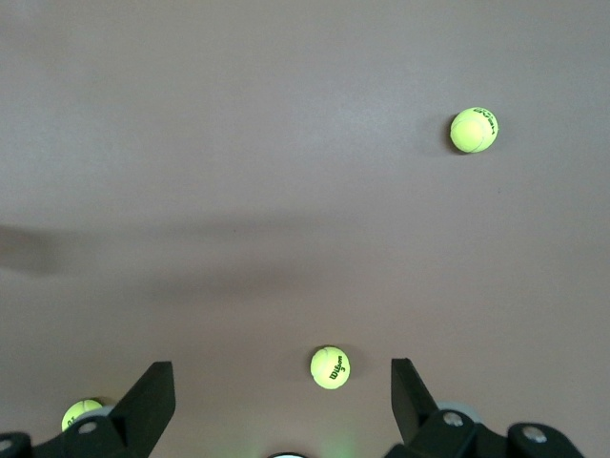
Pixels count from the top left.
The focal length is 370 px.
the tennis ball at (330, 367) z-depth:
62.1 cm
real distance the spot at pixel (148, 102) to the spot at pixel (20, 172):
25.5 cm
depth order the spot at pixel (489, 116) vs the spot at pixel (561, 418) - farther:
The spot at pixel (561, 418)
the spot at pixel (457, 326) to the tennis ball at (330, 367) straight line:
24.1 cm
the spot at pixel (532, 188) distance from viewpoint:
60.8 cm
